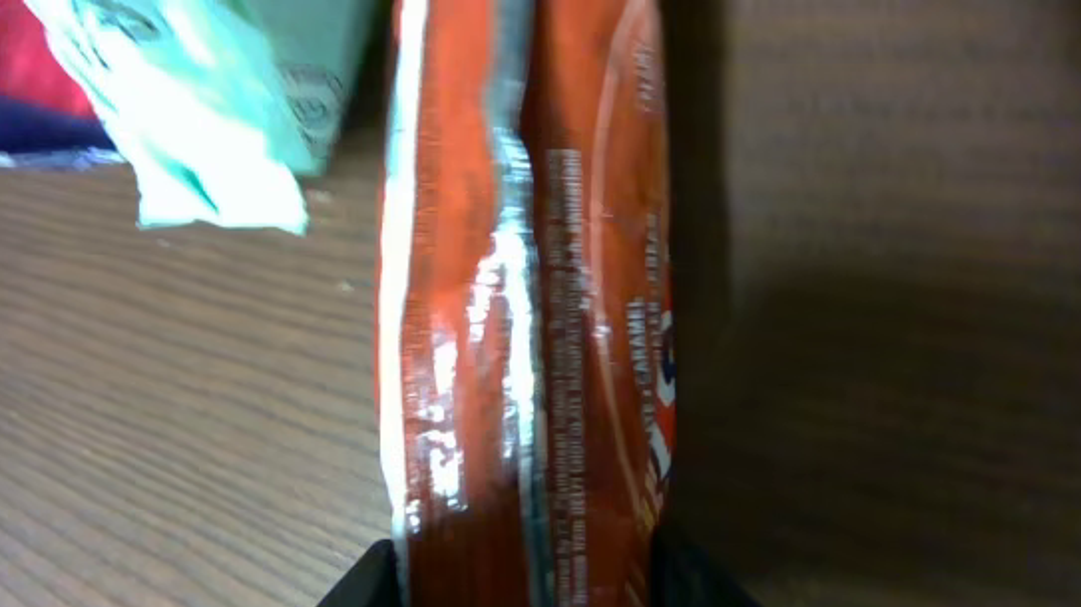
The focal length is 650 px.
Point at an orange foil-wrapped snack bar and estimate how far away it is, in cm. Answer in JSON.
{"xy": [524, 311], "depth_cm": 7.7}
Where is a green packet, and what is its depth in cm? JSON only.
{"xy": [214, 78], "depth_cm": 7.7}
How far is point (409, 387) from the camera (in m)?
0.081
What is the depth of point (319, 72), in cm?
9.3
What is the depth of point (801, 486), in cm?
8.9
